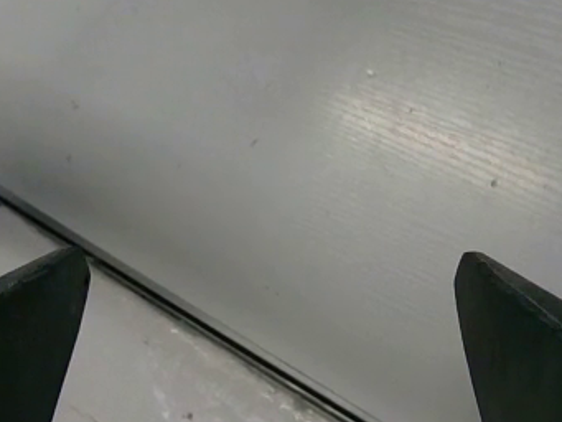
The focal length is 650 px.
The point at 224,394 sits 15.1 in from the camera.
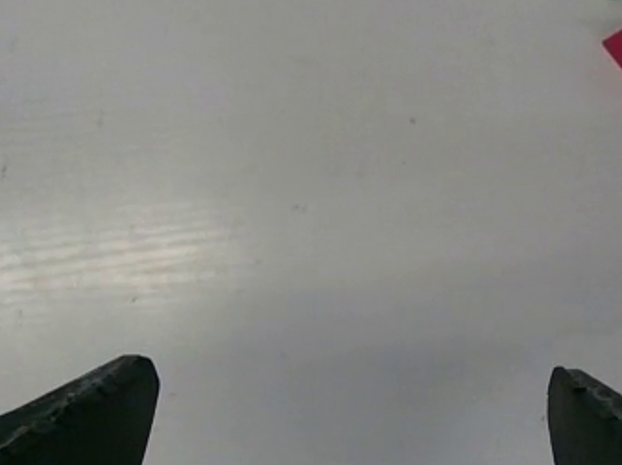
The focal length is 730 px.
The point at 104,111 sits 14.8 in from the camera.
